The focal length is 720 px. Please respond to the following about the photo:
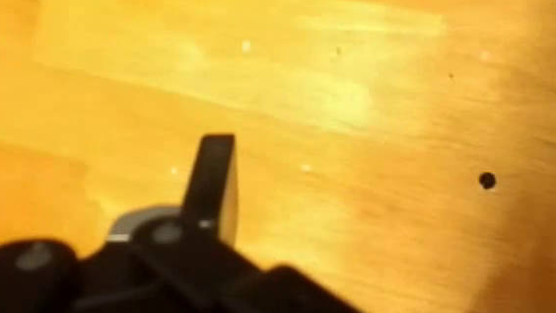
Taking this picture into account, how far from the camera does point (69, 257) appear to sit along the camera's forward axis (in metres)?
0.109

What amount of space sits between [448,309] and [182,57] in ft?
0.712

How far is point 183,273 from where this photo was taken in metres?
0.105

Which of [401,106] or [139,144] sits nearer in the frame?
[401,106]

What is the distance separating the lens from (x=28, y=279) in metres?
0.103

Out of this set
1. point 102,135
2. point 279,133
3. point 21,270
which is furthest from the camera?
point 102,135

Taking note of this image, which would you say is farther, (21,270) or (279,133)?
(279,133)

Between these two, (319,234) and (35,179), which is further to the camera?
(35,179)

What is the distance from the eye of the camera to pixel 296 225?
42.3cm

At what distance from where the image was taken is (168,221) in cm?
11.7

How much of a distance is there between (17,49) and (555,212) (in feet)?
1.173

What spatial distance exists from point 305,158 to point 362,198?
0.041m

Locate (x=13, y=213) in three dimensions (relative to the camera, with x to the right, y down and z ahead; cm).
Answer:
(-17.4, 3.7, 48.9)

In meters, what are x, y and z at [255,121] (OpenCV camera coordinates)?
(-0.013, -0.021, 0.434)

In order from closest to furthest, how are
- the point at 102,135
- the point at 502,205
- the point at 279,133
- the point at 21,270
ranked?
the point at 21,270 < the point at 502,205 < the point at 279,133 < the point at 102,135

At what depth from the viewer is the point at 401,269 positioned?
0.402 meters

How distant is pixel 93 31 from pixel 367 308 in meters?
0.248

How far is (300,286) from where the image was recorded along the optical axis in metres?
0.095

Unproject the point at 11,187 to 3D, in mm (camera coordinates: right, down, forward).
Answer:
(-176, 20, 491)

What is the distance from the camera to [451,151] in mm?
395

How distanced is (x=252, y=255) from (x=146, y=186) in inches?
3.23

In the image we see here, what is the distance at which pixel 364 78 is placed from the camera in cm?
41.3

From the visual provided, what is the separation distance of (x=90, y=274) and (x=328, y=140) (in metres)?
0.312
